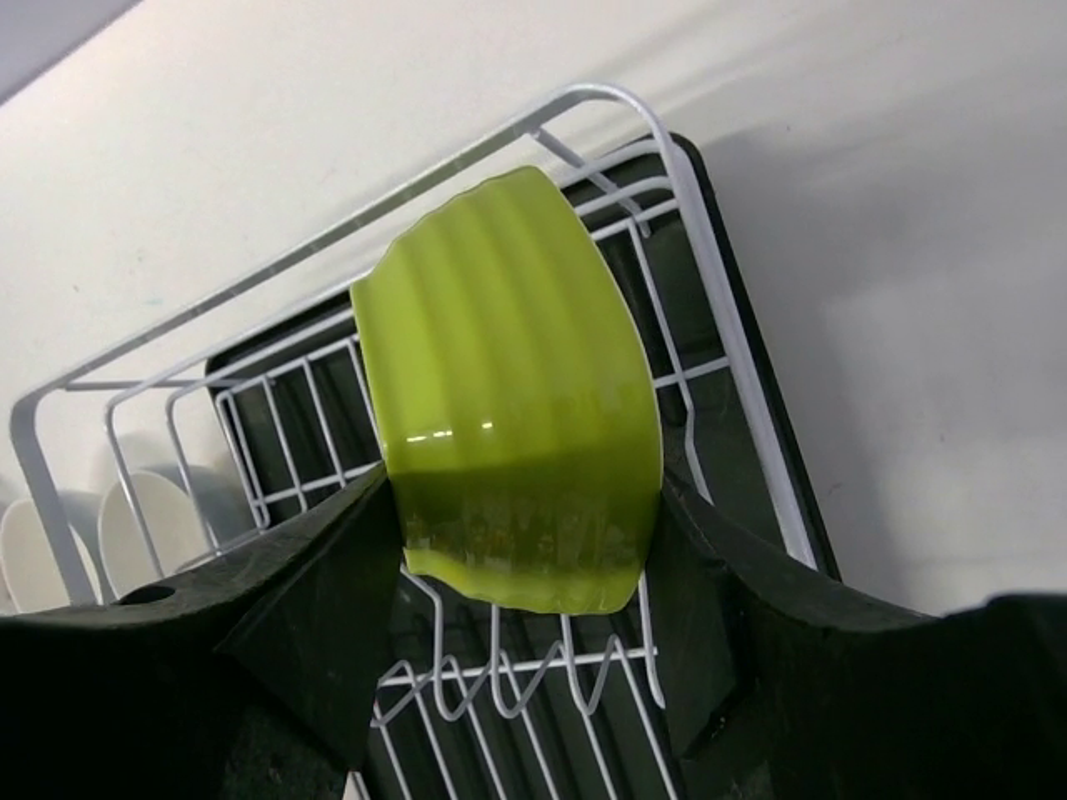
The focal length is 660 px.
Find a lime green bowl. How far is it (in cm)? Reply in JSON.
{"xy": [512, 395], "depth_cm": 12.2}
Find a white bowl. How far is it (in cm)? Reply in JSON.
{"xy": [27, 562], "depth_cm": 48.2}
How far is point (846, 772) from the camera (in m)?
0.053
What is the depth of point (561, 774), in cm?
30.7
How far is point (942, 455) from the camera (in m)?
0.264
